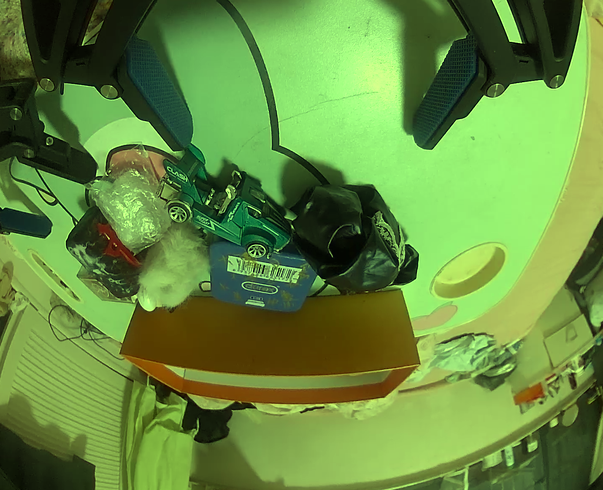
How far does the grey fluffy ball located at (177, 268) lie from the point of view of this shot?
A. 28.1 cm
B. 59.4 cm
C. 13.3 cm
C

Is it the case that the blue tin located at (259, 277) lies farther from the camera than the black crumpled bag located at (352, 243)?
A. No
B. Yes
B

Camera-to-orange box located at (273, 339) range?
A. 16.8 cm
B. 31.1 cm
A

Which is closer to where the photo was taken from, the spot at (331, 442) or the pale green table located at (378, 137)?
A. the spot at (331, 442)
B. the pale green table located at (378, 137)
B

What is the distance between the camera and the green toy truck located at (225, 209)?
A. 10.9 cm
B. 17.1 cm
A

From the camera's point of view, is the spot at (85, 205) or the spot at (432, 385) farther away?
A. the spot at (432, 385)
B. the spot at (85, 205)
A

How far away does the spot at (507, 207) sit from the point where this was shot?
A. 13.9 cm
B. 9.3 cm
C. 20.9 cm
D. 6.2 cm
A

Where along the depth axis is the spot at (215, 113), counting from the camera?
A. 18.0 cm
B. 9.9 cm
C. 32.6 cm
B

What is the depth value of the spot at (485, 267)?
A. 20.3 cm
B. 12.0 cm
A

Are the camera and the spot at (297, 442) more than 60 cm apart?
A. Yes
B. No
A

